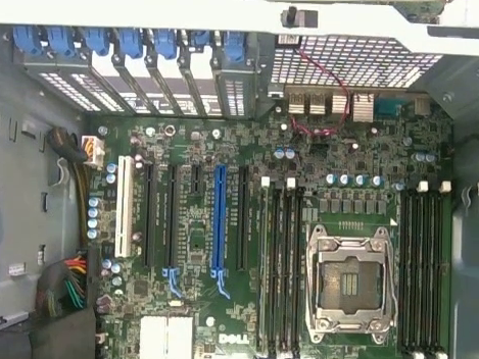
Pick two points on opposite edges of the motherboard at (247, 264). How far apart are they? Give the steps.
Physical size ≈ 30.7 cm
Edge pixels: (101, 269), (449, 258)
Size in the image = √((449 - 101)² + (269 - 258)²) = 348 px
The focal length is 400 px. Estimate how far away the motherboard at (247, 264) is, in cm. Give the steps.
Distance from the camera = focal length × physical size / size in the image = 400 × 30.7 / 348 = 35.3 cm
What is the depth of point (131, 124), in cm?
35.8
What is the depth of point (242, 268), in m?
0.351
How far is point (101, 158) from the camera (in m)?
0.349
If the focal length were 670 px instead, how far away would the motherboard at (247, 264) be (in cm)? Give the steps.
Distance from the camera = focal length × physical size / size in the image = 670 × 30.7 / 348 = 59.1 cm
